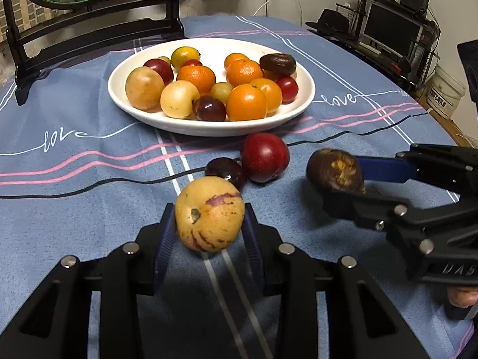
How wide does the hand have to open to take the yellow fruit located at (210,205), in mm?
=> 37 mm wide.
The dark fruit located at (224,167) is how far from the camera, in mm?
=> Somewhere near 155 mm.
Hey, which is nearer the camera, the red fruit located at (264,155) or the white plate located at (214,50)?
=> the red fruit
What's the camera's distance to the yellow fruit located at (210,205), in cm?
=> Looks like 10.3 cm.
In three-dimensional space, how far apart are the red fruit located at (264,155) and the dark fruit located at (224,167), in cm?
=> About 3.1 cm.
